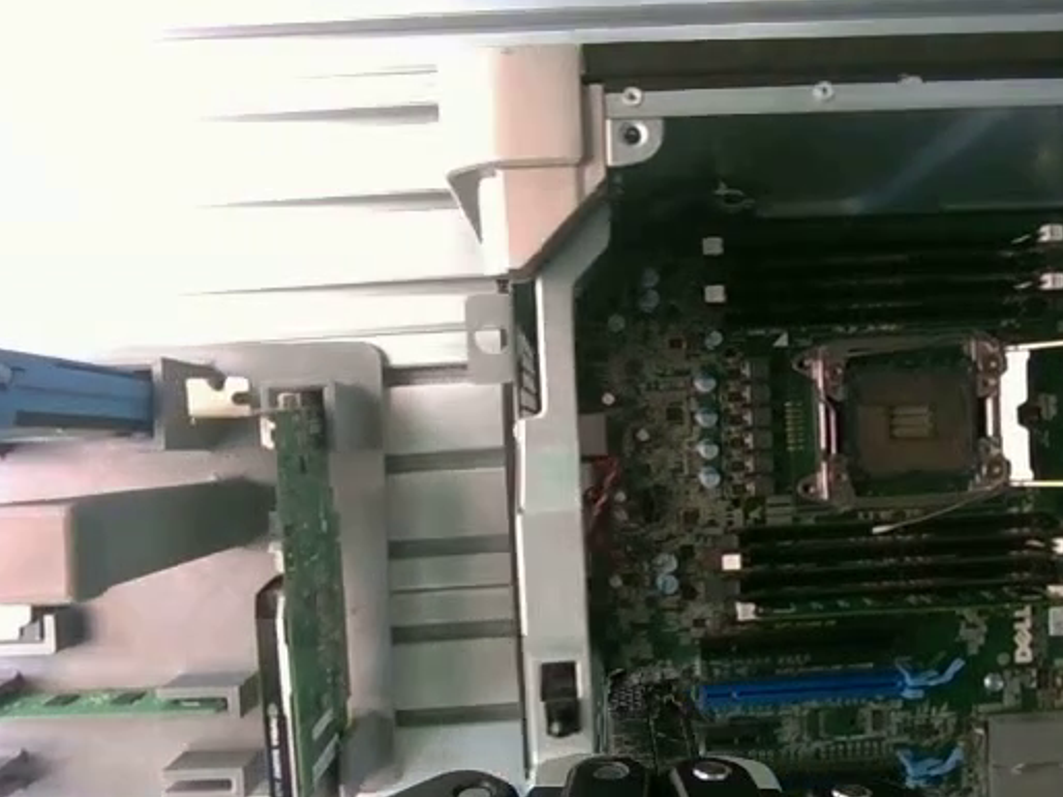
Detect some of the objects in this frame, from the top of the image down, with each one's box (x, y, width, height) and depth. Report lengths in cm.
1. blue plastic part: [697, 658, 267, 52]; 35.8 cm
2. blue plastic part: [895, 745, 69, 44]; 35.5 cm

